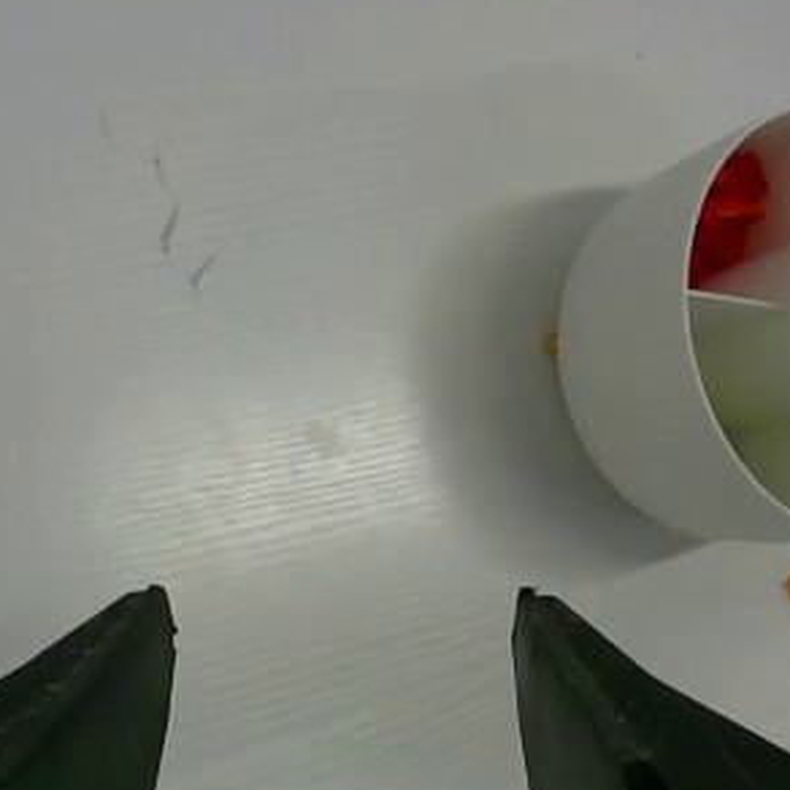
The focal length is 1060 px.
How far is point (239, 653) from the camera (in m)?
0.354
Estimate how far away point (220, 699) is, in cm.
35.1
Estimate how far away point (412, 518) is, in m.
0.384
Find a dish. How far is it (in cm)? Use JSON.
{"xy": [634, 363], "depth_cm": 34.8}
